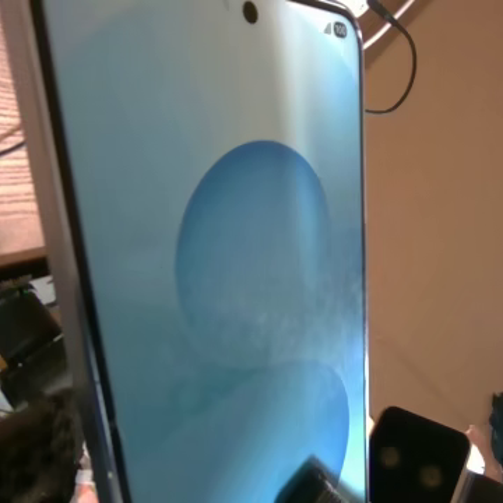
what's the side-to-side gap from the fingers to the phone at (214, 252)
Roughly is fine. Spell it out. left: thirteen millimetres
How much higher or lower than the tool line is the phone at (214, 252), as seen by the wrist camera? Roughly is fine. Spell it out. up: forty millimetres
